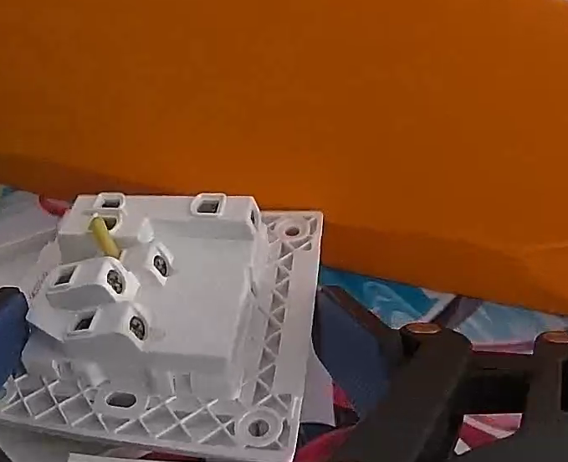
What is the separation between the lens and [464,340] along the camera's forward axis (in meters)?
0.096

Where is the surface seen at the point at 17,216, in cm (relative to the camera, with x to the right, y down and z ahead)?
(-9.6, -0.4, 21.3)

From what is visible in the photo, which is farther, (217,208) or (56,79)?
(56,79)

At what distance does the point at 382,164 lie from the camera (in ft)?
0.583

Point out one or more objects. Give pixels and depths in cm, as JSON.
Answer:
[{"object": "white wall-socket module", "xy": [181, 322], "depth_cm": 12.1}, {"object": "orange box", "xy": [299, 104], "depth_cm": 17.2}]

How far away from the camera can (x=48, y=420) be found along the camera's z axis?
0.115 meters

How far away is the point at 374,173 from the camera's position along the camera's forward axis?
0.591 feet

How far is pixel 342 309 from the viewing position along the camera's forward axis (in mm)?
120

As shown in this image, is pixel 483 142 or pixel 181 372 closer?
pixel 181 372

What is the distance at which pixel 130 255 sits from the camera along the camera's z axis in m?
0.132

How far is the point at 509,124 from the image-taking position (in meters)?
0.163

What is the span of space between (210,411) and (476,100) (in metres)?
0.105

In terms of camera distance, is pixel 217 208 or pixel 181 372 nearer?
pixel 181 372

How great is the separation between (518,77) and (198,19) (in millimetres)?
89

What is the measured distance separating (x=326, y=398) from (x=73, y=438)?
0.069m

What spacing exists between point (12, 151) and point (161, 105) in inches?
2.66

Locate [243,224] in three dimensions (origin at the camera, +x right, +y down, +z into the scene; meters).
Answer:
(-0.009, -0.001, 0.138)

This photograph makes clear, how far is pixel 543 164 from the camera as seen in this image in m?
0.168
